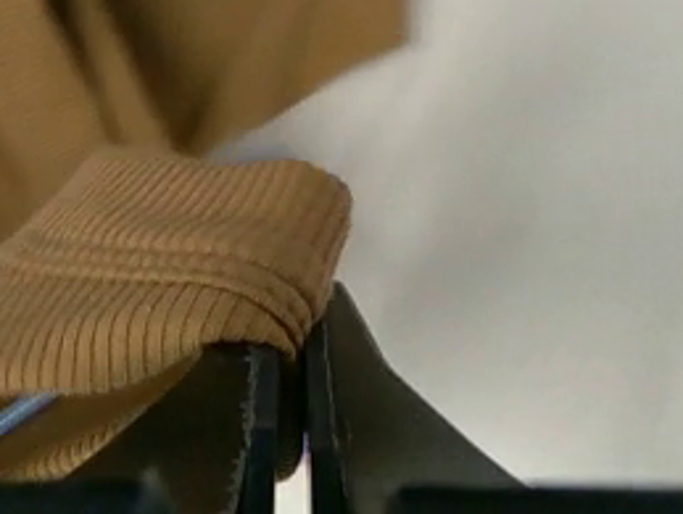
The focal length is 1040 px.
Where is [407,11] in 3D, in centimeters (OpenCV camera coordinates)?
(1.7, -6.4, 26.6)

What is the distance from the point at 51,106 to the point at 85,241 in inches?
4.64

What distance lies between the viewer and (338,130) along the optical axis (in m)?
0.271

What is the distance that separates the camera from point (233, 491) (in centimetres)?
7.8

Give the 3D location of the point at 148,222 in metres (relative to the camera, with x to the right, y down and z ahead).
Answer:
(-0.028, -0.005, 0.152)

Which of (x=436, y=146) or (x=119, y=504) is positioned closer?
(x=119, y=504)

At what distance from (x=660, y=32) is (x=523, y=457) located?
0.109 m

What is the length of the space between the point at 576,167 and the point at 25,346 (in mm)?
157

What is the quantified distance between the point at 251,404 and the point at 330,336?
0.077 ft

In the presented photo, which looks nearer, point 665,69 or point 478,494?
point 478,494

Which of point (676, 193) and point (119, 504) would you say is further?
point (676, 193)

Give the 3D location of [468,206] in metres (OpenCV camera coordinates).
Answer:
(0.032, -0.013, 0.262)

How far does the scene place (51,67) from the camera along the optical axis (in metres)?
0.258

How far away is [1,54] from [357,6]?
9.3 centimetres

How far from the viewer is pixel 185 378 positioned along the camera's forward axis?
10.6 centimetres

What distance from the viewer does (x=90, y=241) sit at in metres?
0.154

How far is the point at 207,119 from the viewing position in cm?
27.0

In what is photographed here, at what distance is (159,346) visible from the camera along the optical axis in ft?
0.428

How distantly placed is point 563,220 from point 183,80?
10.5cm

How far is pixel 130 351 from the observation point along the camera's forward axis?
0.434 feet

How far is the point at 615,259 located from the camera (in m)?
0.253
